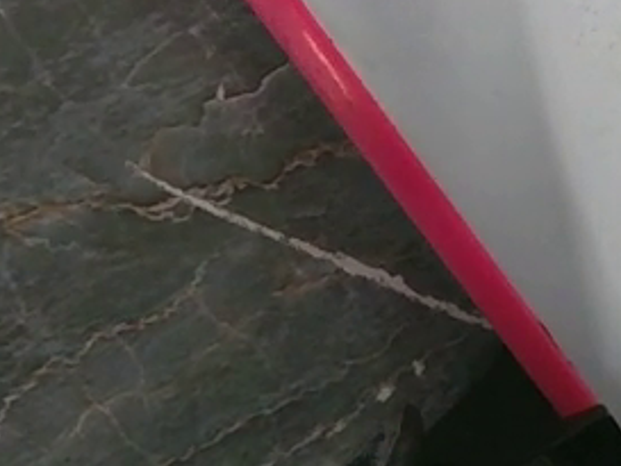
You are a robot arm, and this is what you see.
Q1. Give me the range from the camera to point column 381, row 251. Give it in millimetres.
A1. 158 mm

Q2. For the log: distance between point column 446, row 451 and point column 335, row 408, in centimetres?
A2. 1.9 cm

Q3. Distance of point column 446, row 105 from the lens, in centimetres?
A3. 14.8 cm

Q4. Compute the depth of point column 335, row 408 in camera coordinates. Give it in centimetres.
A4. 15.3 cm

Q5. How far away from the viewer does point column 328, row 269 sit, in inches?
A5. 6.1 in

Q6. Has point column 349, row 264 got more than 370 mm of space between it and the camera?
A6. no

